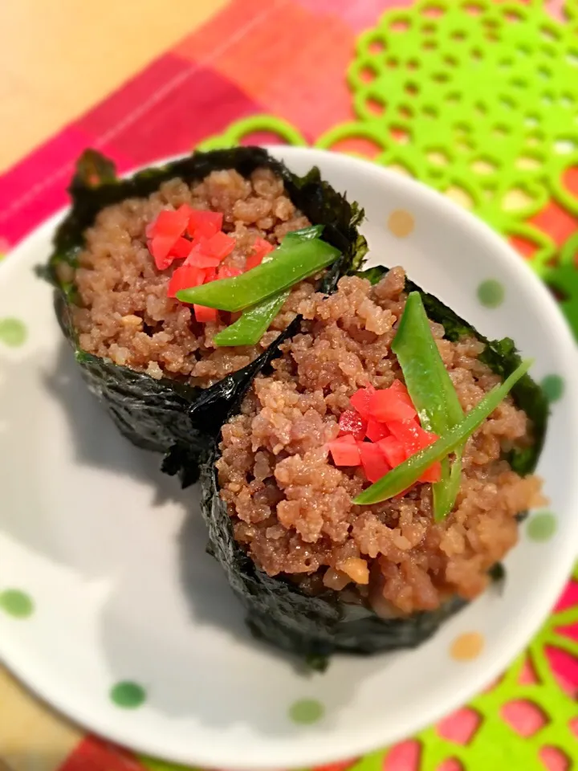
Could a parallel gripper set to 5.3 inches close around the nori seaweed wrap at pixel [269, 489]?
A: No
B: Yes
-> B
Ignore everything else; how wide is the dark green seaweed at pixel [327, 611]?
A: 9.7 inches
B: 5.0 inches
C: 18.9 inches
D: 2.6 inches
-> D
Determine the length of the green vegetable garnish at pixel [430, 393].
A: 1.4 inches
B: 2.9 inches
-> A
What is the depth value of the green vegetable garnish at pixel [430, 393]?
A: 9.5 inches
B: 14.2 inches
C: 21.2 inches
D: 6.4 inches
-> D
